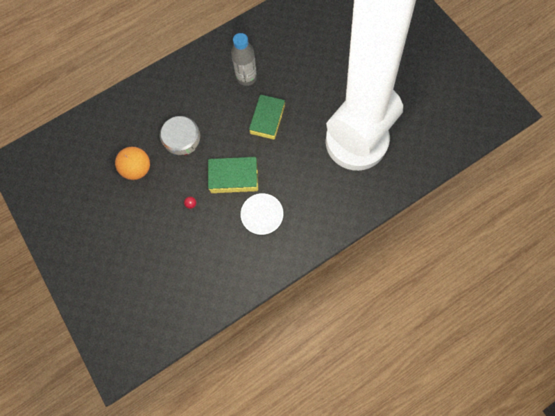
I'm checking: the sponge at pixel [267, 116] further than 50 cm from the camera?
Yes
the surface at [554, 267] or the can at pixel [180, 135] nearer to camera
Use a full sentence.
When the surface at [554, 267] and the can at pixel [180, 135] are compared by distance to the camera, the closer is the can at pixel [180, 135].
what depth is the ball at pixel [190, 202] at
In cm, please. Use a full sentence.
From where the picture was taken, the ball at pixel [190, 202] is about 90.5 cm away.
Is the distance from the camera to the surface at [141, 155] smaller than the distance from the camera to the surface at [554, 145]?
Yes
